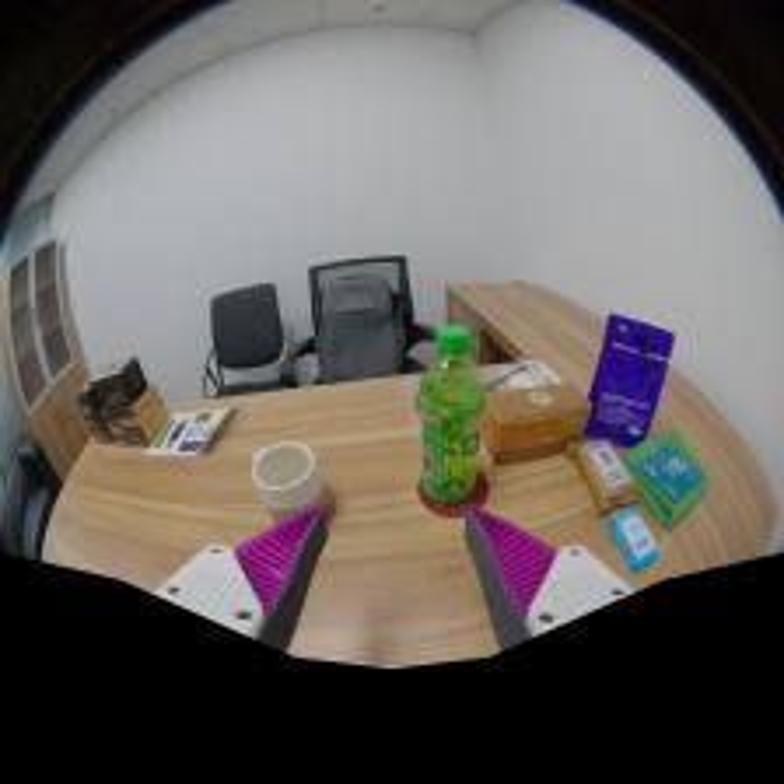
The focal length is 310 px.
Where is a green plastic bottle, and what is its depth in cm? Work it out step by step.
Location: (453, 397)
Edge pixels: (421, 414), (481, 414)
Span in pixels = 481 - 421 = 60 px
True span ~ 5.5 cm
Distance from the camera = focal length * true span / span in pixels = 310 * 5.5 / 60 = 28.4 cm
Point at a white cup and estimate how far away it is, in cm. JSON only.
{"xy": [292, 491], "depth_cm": 28.4}
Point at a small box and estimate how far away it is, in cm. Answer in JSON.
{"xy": [540, 421], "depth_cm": 35.1}
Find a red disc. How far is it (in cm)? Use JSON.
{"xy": [484, 484], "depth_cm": 35.4}
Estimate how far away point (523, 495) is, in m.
0.338
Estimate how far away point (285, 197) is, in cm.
128.5
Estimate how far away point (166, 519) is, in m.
0.316
